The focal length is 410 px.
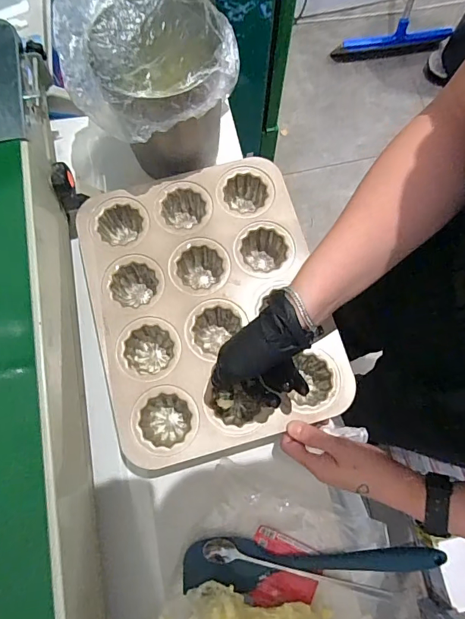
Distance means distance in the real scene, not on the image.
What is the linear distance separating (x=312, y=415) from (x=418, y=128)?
28.4 cm

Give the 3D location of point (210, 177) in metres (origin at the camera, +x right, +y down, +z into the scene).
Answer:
(-0.027, -0.162, 0.508)

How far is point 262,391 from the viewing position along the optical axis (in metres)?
0.41

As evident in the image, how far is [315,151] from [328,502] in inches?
48.68

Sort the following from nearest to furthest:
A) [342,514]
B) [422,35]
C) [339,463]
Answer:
1. [339,463]
2. [342,514]
3. [422,35]

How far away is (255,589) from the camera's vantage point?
1.410 ft

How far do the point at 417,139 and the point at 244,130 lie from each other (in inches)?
30.79

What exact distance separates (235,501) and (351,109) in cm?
141.6

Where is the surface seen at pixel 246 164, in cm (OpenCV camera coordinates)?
(1.7, -17.9, 51.2)

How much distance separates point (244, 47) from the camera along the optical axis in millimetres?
812

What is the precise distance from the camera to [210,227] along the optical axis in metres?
0.49

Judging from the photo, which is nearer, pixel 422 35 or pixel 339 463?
pixel 339 463

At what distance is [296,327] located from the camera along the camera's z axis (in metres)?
0.34

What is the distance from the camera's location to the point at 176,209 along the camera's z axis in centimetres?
53.8

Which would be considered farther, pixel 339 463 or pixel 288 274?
pixel 288 274

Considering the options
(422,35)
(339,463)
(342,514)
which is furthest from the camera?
(422,35)

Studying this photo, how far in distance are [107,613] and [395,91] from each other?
1.65 metres

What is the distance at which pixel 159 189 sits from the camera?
0.50m

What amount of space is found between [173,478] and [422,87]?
156.1 centimetres

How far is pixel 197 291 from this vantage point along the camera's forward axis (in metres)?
0.47

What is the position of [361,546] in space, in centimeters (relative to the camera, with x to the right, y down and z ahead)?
(13.8, 25.5, 44.4)

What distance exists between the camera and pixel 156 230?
48.9cm
